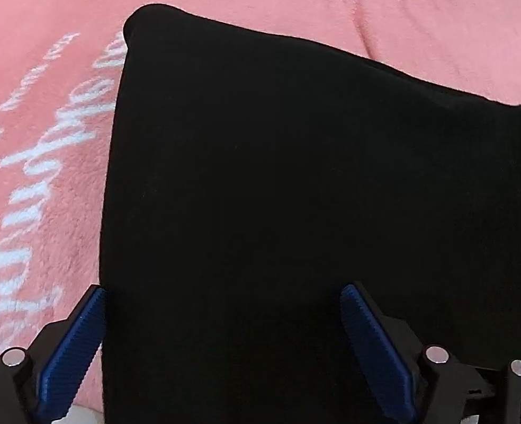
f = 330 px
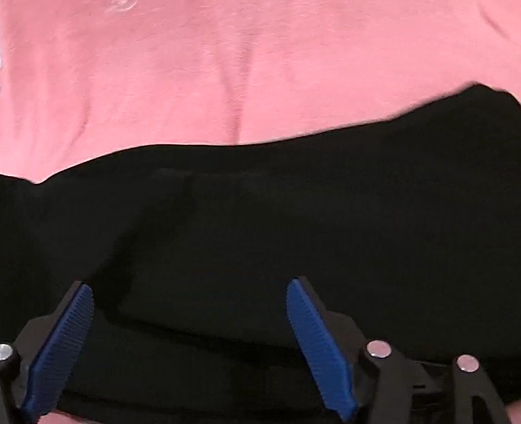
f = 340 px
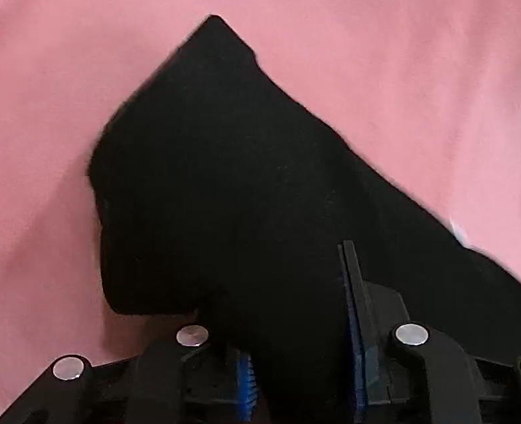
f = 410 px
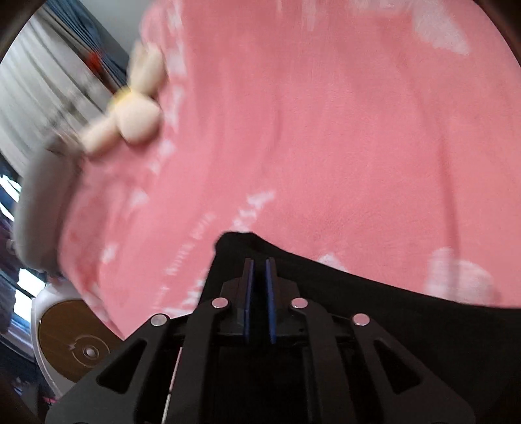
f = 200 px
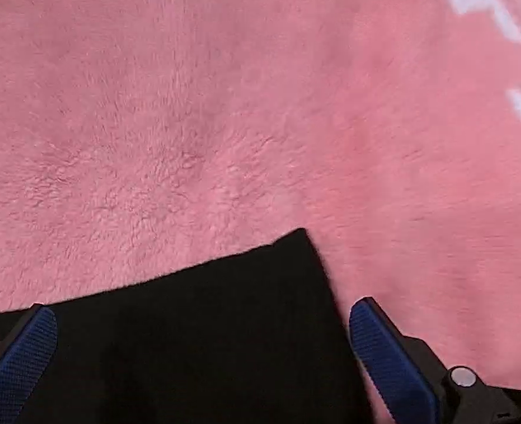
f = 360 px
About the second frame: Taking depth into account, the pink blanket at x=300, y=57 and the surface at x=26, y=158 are 17.4in apart.
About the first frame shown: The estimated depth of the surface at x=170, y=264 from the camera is 4.9in.
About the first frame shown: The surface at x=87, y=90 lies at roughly 7.2in from the camera.
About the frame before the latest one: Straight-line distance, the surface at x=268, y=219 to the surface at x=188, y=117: 14.3in.
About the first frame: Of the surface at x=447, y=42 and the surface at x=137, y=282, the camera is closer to the surface at x=137, y=282.
